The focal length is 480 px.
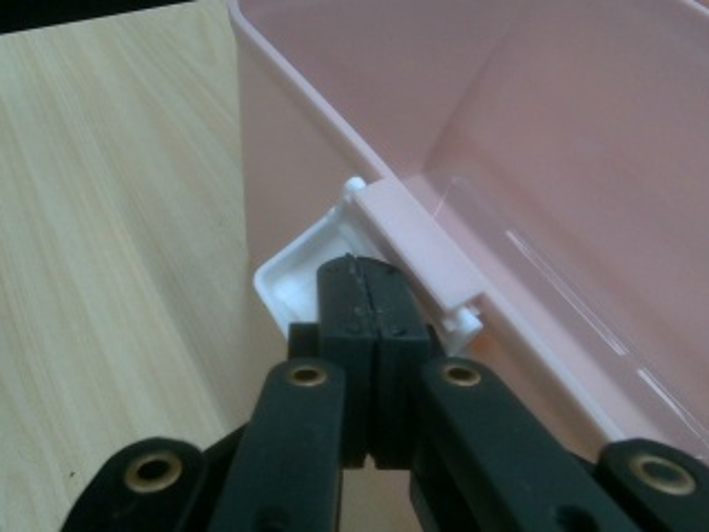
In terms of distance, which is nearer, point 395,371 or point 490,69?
point 395,371

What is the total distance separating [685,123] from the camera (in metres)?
0.197

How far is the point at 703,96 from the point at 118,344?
251mm

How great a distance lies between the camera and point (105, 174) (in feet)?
0.830

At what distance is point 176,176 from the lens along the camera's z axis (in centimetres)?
26.2

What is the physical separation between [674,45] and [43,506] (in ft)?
0.943

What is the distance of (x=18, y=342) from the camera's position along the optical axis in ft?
0.636

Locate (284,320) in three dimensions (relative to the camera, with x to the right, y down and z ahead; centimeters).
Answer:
(-1.4, 1.1, 9.5)

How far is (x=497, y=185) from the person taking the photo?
28.0 centimetres

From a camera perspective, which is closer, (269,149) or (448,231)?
(269,149)

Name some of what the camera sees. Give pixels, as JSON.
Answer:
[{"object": "white latch", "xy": [309, 267]}]

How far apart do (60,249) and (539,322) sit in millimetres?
239

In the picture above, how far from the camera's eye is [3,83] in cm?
27.7

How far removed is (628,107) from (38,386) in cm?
27.0

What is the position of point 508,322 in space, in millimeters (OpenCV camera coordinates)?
(27, 10, 89)

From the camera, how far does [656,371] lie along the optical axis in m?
0.240

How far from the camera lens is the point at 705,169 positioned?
0.198 metres

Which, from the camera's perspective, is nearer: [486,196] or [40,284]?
[40,284]
